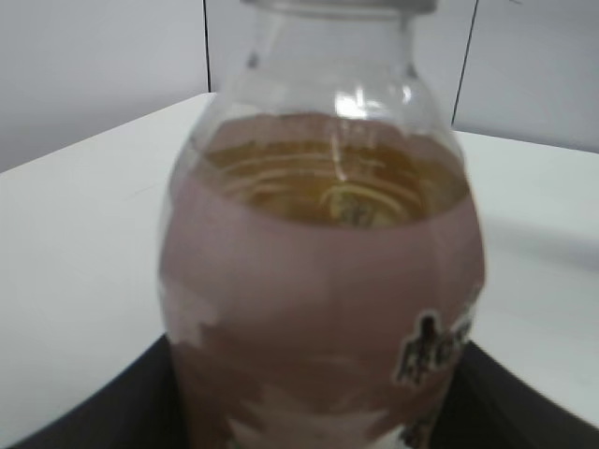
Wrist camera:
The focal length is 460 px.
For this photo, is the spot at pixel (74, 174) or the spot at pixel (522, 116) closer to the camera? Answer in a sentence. In the comparison between the spot at pixel (74, 174) and the spot at pixel (522, 116), the closer to the camera is the spot at pixel (74, 174).
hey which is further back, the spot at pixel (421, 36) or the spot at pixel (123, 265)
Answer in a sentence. In terms of distance to the camera, between the spot at pixel (421, 36) and the spot at pixel (123, 265) the larger belongs to the spot at pixel (421, 36).
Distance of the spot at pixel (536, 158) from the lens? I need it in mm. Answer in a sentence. The spot at pixel (536, 158) appears at a camera distance of 533 mm.
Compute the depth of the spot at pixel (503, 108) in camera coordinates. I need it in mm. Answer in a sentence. The depth of the spot at pixel (503, 108) is 575 mm.
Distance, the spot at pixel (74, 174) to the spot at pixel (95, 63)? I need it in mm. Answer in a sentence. Measured point to point, the spot at pixel (74, 174) and the spot at pixel (95, 63) are 201 mm apart.
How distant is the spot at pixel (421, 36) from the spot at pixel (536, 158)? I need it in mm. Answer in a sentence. The vector from the spot at pixel (536, 158) to the spot at pixel (421, 36) has a length of 202 mm.
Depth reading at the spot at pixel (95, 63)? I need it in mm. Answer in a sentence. As far as I can tell, the spot at pixel (95, 63) is 583 mm from the camera.
